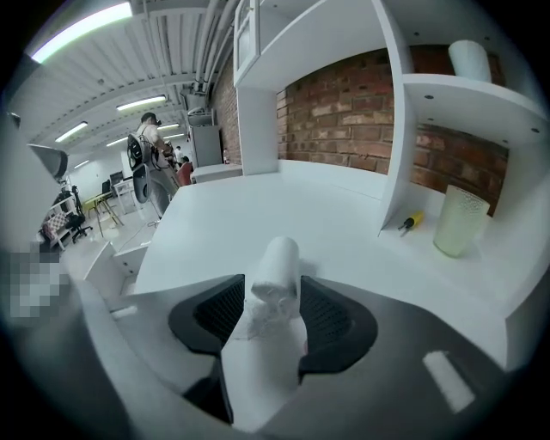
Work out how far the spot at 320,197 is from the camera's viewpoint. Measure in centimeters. 36.1 cm, roughly.
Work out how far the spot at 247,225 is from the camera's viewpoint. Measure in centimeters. 24.1 cm, roughly.
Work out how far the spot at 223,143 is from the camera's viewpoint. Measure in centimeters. 234.4 cm, roughly.
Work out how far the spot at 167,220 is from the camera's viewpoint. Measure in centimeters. 26.9 cm, roughly.
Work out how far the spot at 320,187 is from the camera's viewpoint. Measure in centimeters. 46.2 cm, roughly.
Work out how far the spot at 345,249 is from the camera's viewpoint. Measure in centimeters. 16.6 cm, roughly.
